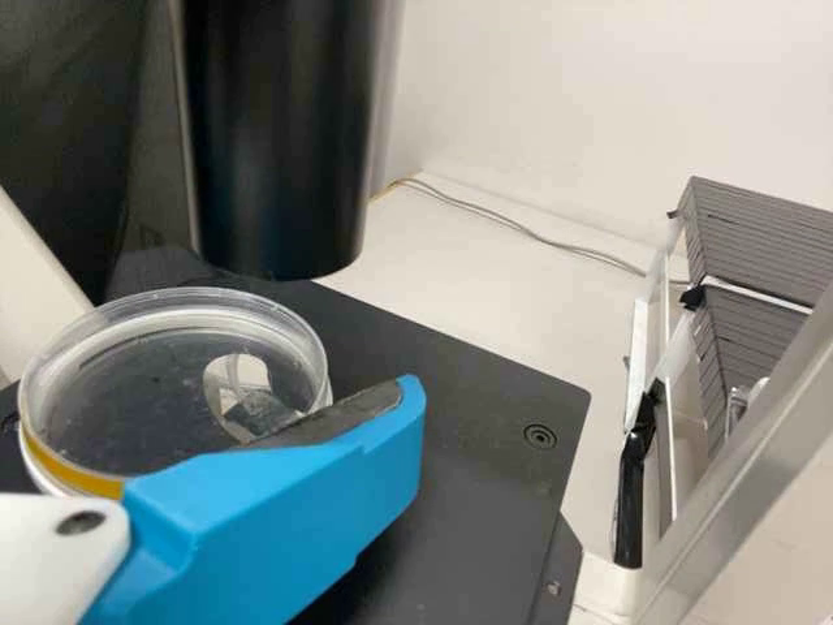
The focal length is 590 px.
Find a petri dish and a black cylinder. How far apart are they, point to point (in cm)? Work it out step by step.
Petri dish: pixel (165, 376), depth ≈ 20.5 cm
Black cylinder: pixel (281, 72), depth ≈ 11.9 cm
Offset across the image ≈ 9.3 cm
Depth offset = 20.5 − 11.9 = 8.6 cm
Distance = √(offset across the image² + depth offset²) = √(9.3² + 8.6²) = 12.7 cm
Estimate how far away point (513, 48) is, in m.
0.752
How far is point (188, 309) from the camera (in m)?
0.228
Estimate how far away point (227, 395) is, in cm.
20.3
